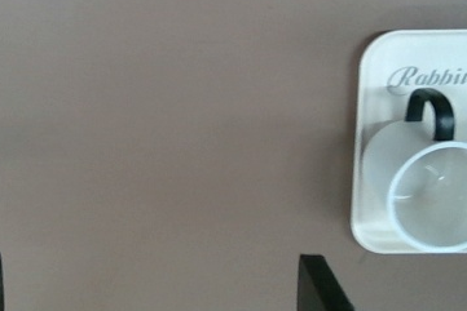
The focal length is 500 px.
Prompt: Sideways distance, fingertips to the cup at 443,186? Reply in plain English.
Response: The lateral move that lines the hand up with the cup at 443,186 is 26.2cm right.

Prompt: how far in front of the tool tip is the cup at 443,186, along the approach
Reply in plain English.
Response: The approach-axis offset between the TCP and the cup at 443,186 is 31.4cm.

